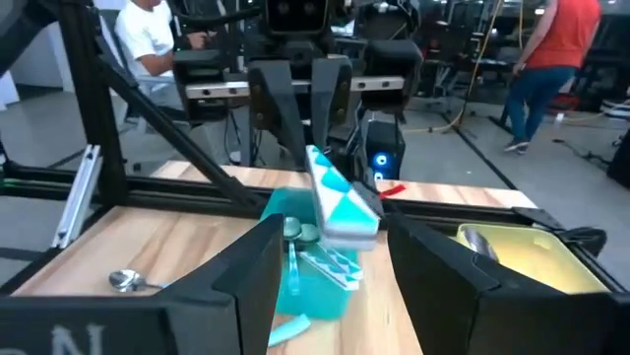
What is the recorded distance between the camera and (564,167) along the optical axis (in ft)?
10.068

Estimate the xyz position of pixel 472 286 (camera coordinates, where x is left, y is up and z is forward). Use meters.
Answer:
(-0.032, -0.022, 0.063)

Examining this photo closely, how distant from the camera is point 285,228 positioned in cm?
47.2

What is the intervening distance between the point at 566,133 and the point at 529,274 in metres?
4.554

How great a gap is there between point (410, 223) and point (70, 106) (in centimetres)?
478.9

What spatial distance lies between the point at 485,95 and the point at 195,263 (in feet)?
15.522

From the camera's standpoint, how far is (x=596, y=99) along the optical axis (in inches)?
164.89

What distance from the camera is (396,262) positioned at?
10.0 centimetres

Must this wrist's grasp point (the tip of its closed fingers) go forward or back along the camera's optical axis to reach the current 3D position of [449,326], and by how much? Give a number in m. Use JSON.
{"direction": "back", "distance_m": 0.037}

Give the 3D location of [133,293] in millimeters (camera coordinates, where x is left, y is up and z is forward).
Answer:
(209, -138, 370)

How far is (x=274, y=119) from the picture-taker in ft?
0.790

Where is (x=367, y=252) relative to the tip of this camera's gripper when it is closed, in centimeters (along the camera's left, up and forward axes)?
(-6.9, -9.5, 35.9)

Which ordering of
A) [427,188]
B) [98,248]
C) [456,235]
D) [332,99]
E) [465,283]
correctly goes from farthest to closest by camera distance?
[427,188]
[456,235]
[98,248]
[332,99]
[465,283]

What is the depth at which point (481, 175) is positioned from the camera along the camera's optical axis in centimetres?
272.4

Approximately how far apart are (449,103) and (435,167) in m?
1.986

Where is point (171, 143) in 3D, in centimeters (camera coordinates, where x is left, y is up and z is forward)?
(20.8, 4.6, 47.2)

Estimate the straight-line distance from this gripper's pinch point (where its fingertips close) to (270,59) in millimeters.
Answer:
169

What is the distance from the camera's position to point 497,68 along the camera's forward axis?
3764 millimetres

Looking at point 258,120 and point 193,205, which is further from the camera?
point 193,205

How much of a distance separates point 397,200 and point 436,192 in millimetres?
130

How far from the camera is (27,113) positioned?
3443mm

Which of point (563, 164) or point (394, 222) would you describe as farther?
point (563, 164)

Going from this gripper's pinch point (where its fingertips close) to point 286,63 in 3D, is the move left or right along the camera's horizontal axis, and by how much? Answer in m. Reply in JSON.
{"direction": "left", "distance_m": 0.029}

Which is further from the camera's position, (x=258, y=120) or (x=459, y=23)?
(x=459, y=23)

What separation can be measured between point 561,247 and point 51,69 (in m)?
5.073

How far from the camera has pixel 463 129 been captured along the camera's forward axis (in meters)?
3.914

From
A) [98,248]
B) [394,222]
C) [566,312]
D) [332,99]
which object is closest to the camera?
[566,312]
